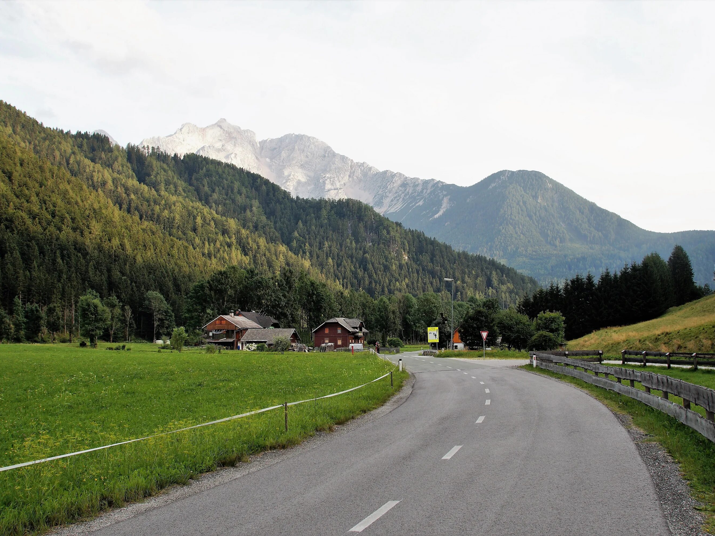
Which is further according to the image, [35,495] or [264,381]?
[264,381]

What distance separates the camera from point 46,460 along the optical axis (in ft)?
31.6

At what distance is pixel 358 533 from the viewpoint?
6.49 m

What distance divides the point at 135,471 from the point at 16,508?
2120 millimetres

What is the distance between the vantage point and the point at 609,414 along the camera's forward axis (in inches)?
659

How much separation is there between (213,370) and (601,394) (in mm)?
28003

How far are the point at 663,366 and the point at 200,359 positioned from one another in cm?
4444

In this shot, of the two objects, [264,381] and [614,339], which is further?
[614,339]

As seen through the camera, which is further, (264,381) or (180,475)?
(264,381)

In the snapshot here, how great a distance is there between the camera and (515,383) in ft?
93.5

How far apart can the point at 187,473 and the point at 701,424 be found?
1117cm

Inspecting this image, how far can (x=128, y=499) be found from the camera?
28.4 ft

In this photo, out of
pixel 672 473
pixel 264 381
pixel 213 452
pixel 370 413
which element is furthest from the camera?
pixel 264 381

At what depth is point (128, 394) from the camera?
2461cm

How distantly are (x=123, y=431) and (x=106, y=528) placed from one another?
8.29 meters

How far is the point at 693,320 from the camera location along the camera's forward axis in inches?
2151

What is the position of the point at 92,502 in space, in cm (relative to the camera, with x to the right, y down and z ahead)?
(-437, 387, 824)

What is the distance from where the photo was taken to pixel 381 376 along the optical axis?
3145 centimetres

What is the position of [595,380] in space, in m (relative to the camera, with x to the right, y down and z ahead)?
(12.30, 5.79, 25.30)

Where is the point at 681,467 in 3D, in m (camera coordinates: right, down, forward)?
(6.35, 3.92, 9.60)

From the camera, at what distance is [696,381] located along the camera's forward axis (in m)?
24.9

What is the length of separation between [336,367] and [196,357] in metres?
25.7

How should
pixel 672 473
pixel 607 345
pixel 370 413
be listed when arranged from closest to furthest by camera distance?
pixel 672 473 → pixel 370 413 → pixel 607 345
